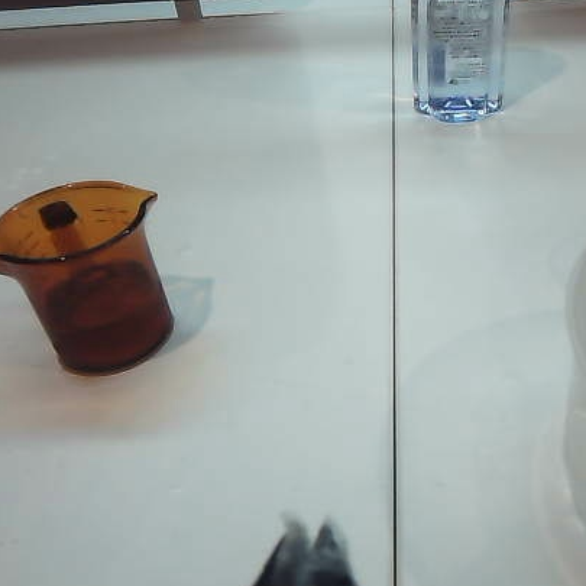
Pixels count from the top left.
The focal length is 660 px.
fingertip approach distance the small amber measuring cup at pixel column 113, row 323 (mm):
156
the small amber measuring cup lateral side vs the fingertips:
left
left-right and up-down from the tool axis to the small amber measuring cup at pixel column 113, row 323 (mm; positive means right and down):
-101, 73
